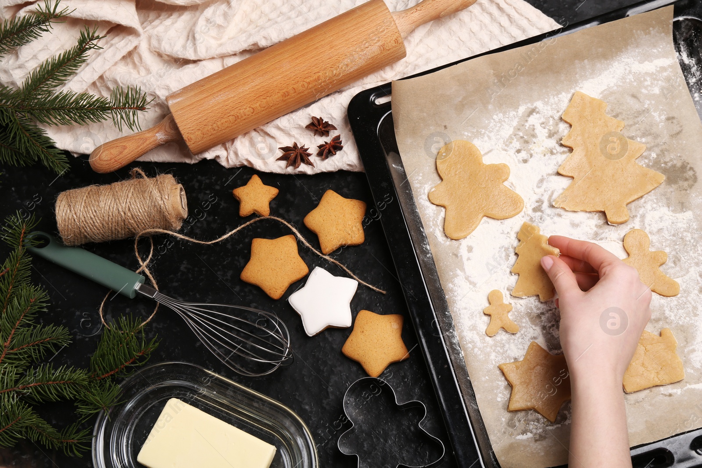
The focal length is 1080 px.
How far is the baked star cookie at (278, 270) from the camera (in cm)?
98.9
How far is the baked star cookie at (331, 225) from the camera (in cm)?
99.3
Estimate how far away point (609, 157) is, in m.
0.970
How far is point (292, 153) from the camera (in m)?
1.008
